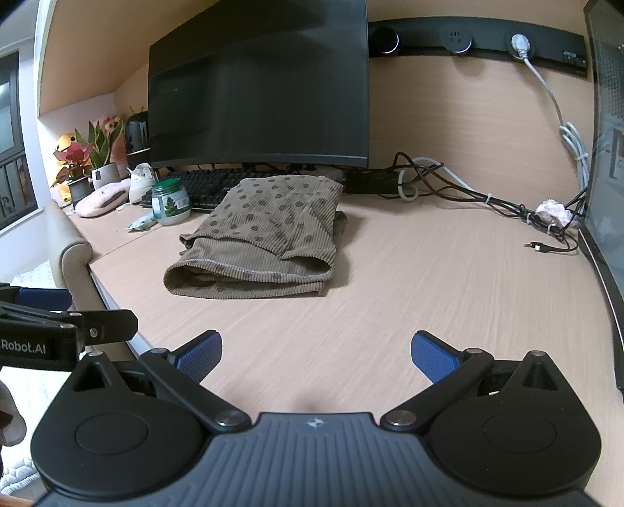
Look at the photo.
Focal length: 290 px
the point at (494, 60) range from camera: 13.9 inches
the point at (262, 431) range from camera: 2.0 inches
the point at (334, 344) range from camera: 9.2 inches
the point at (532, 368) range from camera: 2.6 inches
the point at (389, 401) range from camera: 7.1 inches
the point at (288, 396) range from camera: 7.5 inches
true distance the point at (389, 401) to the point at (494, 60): 22.3 inches
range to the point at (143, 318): 10.9 inches
